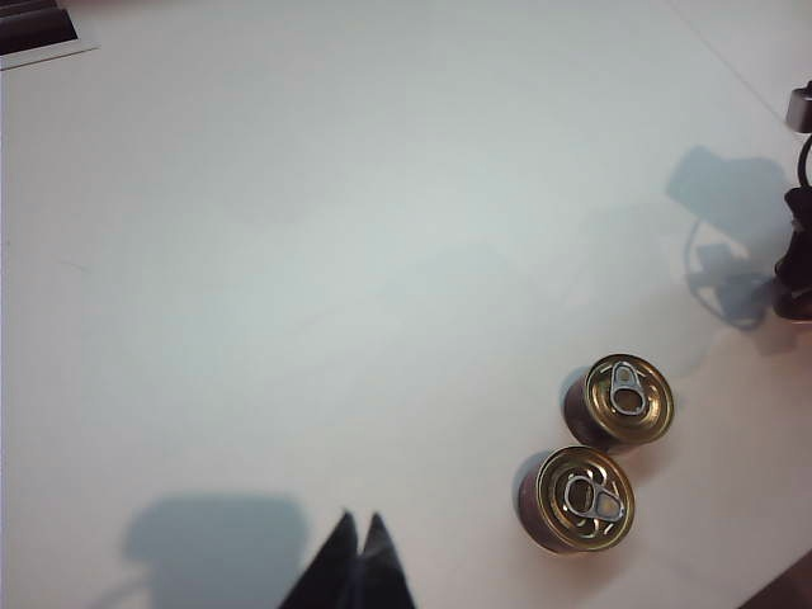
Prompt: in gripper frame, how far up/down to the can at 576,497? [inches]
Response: 6.2 inches down

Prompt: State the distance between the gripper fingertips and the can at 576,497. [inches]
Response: 9.4 inches

